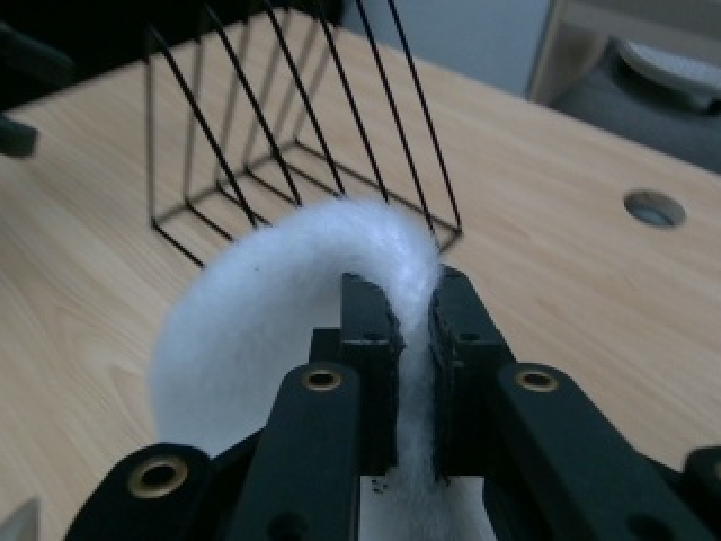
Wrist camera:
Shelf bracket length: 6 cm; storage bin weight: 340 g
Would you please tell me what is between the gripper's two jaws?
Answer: A white, fluffy item
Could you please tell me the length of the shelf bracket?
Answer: 6 cm
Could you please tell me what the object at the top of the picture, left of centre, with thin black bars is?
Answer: It is a black wire rack.
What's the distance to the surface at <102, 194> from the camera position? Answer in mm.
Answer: 415mm.
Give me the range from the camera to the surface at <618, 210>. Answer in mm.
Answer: 406mm.
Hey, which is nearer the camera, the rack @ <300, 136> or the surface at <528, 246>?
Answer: The surface at <528, 246>.
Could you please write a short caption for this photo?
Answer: Robot gripper holding something white and fluffy
